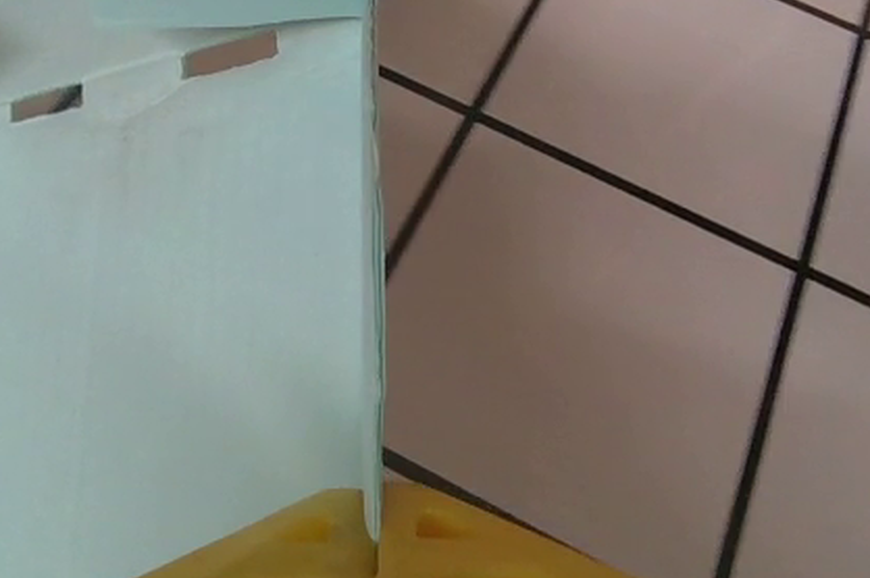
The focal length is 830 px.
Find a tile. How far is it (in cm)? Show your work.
Location: (662, 71)
Opposite edges: (540, 15), (826, 146)
Size in pixels = √((826 − 540)² + (146 − 15)²) = 315 px
Physical size ≈ 9.4 cm
Distance from the camera = focal length × physical size ÷ size in pixels = 830 × 9.4 ÷ 315 = 24.8 cm
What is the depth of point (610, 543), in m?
0.184
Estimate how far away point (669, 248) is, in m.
0.222
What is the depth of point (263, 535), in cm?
7.8
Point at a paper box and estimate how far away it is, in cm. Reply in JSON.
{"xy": [15, 356], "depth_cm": 14.5}
